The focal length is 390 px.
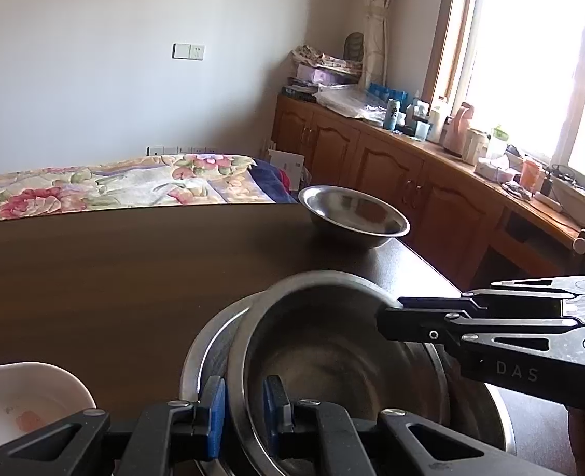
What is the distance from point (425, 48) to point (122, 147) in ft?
5.519

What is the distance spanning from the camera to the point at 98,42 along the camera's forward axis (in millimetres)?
1593

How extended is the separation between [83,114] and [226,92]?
0.799 metres

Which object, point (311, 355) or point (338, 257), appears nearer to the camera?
point (311, 355)

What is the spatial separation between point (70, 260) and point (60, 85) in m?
1.797

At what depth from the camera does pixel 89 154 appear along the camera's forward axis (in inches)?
72.62

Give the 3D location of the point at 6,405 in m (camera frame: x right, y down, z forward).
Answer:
(-0.153, 0.085, 0.151)

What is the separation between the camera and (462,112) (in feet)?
4.802

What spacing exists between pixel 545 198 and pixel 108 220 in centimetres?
147.2

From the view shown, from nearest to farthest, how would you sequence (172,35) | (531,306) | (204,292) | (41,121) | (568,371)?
(568,371) → (531,306) → (204,292) → (41,121) → (172,35)

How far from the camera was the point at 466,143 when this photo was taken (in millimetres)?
1442

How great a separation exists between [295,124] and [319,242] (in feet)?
5.939

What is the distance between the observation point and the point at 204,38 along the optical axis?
6.114 feet

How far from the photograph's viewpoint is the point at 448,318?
179 millimetres

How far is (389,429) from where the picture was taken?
0.084 m

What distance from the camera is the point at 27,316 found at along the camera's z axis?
228 mm

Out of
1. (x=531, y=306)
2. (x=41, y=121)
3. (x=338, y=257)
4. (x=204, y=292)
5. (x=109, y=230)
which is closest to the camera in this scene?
(x=531, y=306)

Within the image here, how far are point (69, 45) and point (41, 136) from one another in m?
0.497

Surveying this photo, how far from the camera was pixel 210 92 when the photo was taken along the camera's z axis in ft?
6.663

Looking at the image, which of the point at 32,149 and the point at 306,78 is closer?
the point at 32,149

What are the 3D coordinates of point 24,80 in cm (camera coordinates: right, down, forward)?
(-127.4, -85.2, 147.0)

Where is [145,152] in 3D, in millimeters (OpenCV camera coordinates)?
(-795, -495, 2008)

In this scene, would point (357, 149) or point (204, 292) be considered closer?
point (204, 292)
